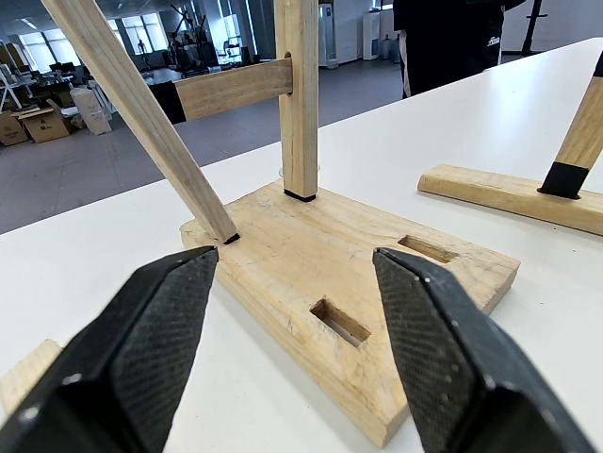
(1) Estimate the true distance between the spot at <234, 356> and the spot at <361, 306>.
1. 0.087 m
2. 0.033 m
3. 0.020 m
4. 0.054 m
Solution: 1
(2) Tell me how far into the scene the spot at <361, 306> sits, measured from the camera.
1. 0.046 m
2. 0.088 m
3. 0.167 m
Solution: 3
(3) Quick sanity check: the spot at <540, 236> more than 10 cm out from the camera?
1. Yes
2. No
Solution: 1
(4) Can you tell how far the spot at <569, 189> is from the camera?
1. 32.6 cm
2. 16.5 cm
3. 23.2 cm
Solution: 3
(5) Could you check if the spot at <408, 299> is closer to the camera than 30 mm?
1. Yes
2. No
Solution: 2
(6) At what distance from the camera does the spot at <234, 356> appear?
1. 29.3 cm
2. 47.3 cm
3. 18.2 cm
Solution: 3
